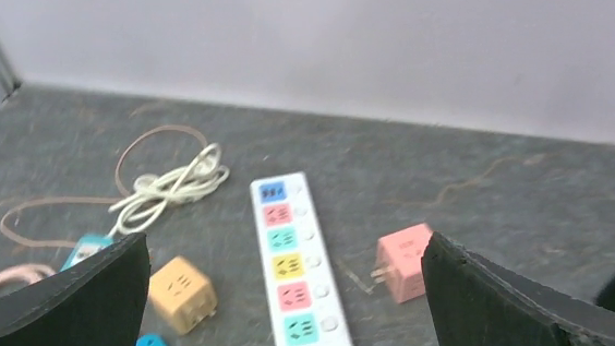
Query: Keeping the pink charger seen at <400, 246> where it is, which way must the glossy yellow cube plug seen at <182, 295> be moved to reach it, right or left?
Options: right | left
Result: right
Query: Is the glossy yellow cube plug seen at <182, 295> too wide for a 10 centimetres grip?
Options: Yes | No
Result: No
